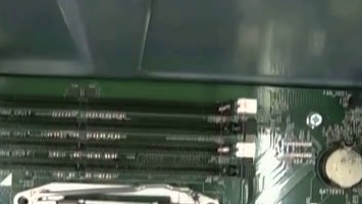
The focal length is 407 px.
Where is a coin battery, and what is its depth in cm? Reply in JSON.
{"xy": [343, 166], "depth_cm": 20.0}
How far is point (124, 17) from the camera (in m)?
0.127
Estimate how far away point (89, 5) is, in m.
0.120
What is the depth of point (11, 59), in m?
0.188
